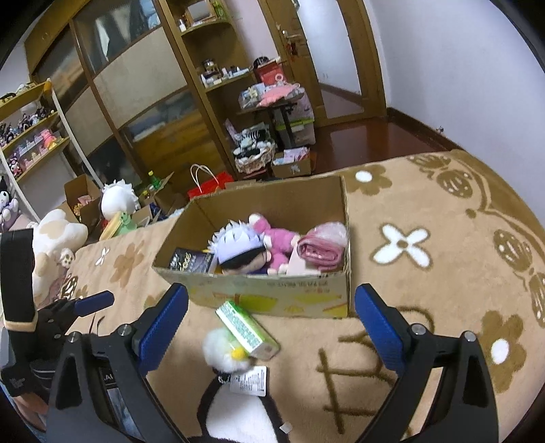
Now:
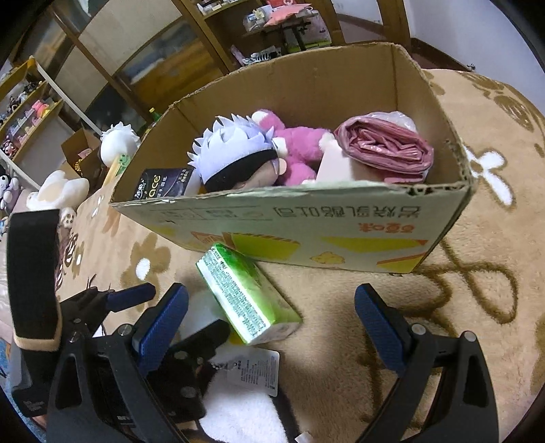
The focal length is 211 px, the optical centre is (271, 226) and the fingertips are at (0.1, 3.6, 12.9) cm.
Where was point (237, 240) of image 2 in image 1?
[242, 298]
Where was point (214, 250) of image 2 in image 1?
[227, 304]
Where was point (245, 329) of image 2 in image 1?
[248, 345]
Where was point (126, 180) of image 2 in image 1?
[163, 252]
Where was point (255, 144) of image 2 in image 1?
[254, 243]
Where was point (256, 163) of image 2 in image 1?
[253, 254]
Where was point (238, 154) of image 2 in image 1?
[243, 249]
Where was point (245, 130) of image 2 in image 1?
[247, 233]
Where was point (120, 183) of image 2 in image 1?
[159, 253]
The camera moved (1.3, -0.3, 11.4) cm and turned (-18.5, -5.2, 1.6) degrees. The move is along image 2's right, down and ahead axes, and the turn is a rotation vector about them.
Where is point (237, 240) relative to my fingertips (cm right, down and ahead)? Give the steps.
Match in image 1: (242, 298)
Lens distortion: small
Corrected for the turn = (242, 298) rotated by (18.5, 5.2, -1.6) degrees = (263, 227)
Shift in x = 263 − 237 = 26 px
Pixels from centre = 263 − 271 = -8 px
Depth = (focal length × move right − pixels from centre × move ahead) / shift = (211 × 1.3 − (-8) × 11.4) / 26 = (274.3 − (-91.2)) / 26 = 365.5 / 26 = 14.1 cm
Right of the camera = (x − centre x) × depth / focal length = (237 − 271) × 14.1 / 211 = -2.3 cm
Down from the camera = (y − centre y) × depth / focal length = (240 − 226) × 14.1 / 211 = 0.9 cm
Offset = (right, down, depth) − fingertips = (-2.3, 0.9, 14.1) − (0.1, 3.6, 12.9) = (-2.4, -2.7, 1.2) cm
Would the fingertips close on that exact spot? no
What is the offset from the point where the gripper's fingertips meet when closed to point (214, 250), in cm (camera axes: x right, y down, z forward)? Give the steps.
Match in image 1: (227, 304)
Lens distortion: small
Corrected for the turn = (227, 304) rotated by (18.5, 5.2, -1.6) degrees = (250, 233)
Shift in x = 250 − 214 = 36 px
Pixels from centre = 250 − 271 = -21 px
Depth = (focal length × move right − pixels from centre × move ahead) / shift = (211 × 1.3 − (-21) × 11.4) / 36 = (274.3 − (-239.4)) / 36 = 513.7 / 36 = 14.3 cm
Right of the camera ≈ -4.0 cm
Down from the camera ≈ 1.7 cm
Offset = (right, down, depth) − fingertips = (-4.0, 1.7, 14.3) − (0.1, 3.6, 12.9) = (-4.1, -1.9, 1.4) cm
Would the fingertips close on that exact spot? no
